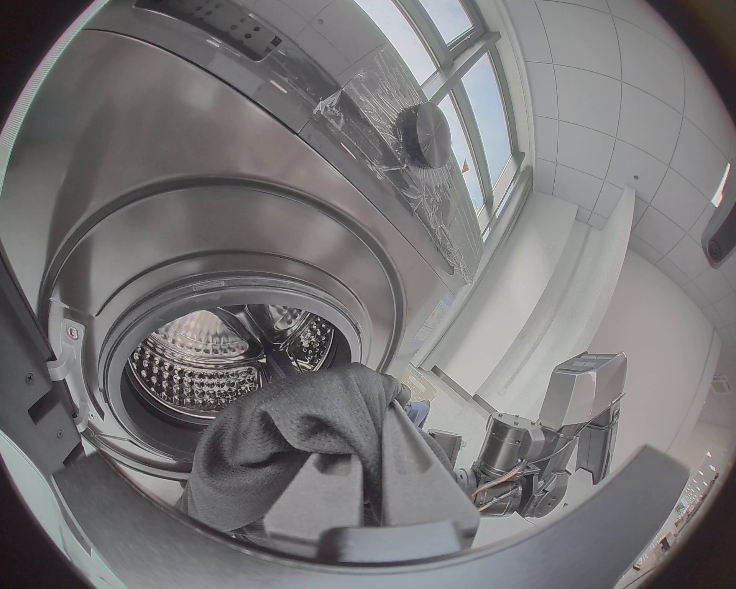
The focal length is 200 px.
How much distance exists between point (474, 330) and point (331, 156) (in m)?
2.393

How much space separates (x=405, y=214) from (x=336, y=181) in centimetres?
7.9

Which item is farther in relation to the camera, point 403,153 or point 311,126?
point 403,153

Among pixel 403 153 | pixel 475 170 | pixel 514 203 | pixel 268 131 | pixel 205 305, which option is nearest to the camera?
pixel 268 131

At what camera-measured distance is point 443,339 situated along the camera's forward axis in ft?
6.939

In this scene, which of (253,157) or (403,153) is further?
(403,153)

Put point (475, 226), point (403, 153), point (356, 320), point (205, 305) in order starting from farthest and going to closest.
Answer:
1. point (475, 226)
2. point (356, 320)
3. point (403, 153)
4. point (205, 305)

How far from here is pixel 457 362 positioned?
213.0 centimetres

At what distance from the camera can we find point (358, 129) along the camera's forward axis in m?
0.112

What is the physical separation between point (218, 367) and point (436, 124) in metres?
0.628

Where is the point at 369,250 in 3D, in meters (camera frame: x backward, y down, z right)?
(-0.190, -0.042, 0.002)

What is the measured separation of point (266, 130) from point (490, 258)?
2368 mm

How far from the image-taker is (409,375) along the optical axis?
1027 millimetres

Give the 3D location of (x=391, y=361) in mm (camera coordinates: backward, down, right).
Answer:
(-343, 121, 43)

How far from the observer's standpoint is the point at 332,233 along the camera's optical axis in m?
0.160

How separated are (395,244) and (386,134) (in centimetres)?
10.4

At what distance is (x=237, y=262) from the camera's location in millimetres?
126

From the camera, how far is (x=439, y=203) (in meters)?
0.198

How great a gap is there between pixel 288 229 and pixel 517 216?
9.227 ft

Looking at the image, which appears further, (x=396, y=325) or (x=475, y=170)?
(x=475, y=170)

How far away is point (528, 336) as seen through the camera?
77.77 inches

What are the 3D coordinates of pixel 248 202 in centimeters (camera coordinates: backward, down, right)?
(-10.9, -5.9, -7.6)

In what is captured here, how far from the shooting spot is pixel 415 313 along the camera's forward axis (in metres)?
0.303
